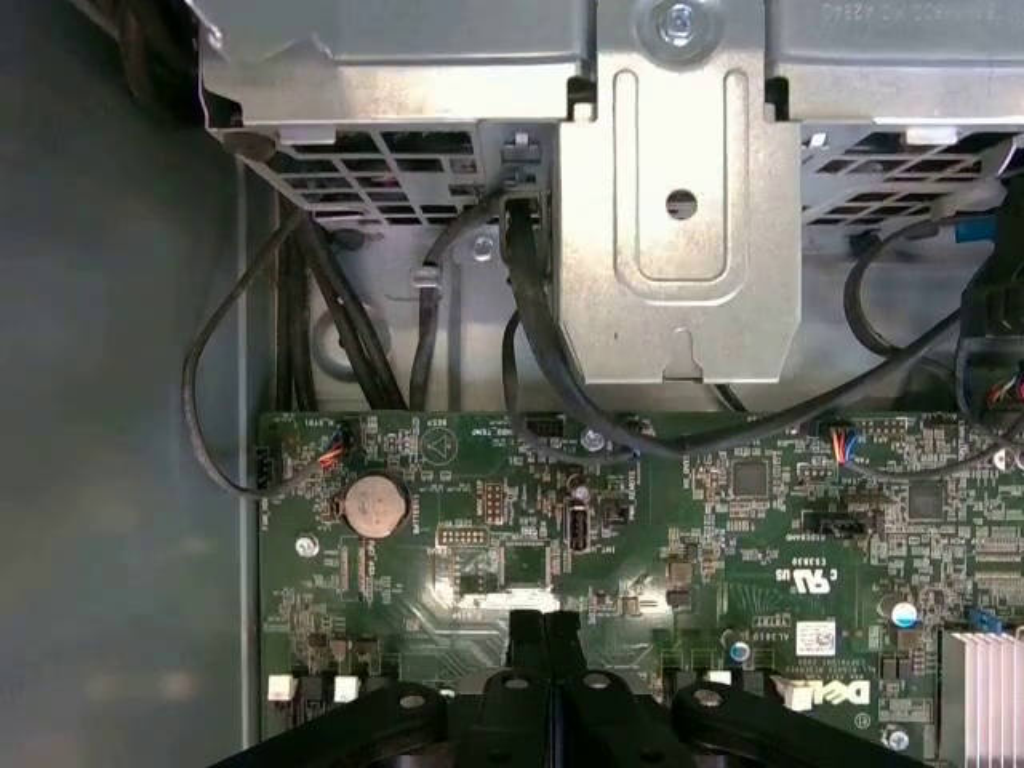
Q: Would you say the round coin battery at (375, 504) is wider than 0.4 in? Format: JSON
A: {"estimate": true}
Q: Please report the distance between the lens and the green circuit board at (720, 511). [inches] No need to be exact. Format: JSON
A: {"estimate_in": 8}
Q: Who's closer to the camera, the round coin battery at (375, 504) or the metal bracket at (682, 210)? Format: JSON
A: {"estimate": "metal bracket"}
